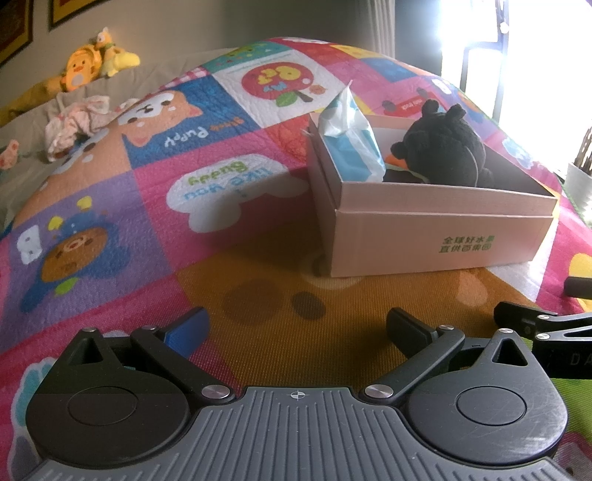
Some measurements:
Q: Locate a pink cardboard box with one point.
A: 436,233
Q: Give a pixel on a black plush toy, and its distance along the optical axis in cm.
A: 443,148, 19.1 centimeters
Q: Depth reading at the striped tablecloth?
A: no striped tablecloth in view
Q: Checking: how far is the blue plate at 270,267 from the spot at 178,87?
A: blue plate not found
